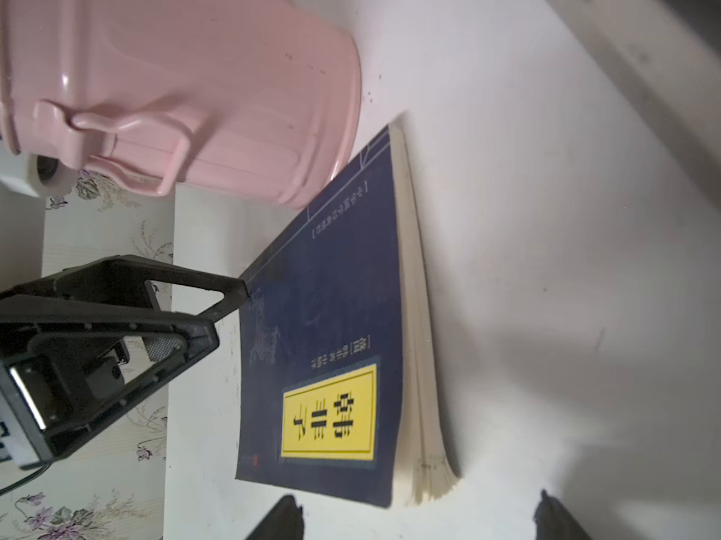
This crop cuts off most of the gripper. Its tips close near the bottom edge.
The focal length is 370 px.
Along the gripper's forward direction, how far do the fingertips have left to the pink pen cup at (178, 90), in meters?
0.093 m
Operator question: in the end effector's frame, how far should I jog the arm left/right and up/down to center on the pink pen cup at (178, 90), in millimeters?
left by 87 mm / up by 95 mm
